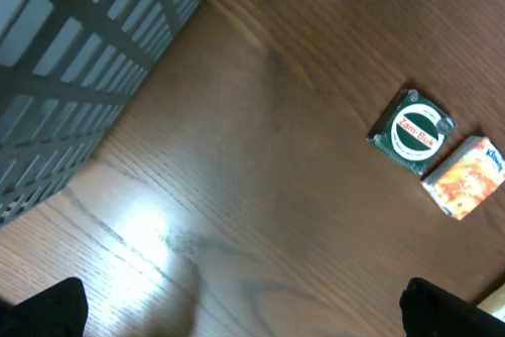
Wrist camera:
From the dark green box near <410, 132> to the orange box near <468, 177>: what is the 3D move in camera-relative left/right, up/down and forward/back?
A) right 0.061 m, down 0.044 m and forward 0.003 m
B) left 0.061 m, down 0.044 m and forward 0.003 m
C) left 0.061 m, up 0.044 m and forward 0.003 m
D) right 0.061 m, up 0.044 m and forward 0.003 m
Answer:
A
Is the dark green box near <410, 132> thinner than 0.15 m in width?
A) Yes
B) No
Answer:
A
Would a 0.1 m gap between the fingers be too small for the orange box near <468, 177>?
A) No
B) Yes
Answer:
A
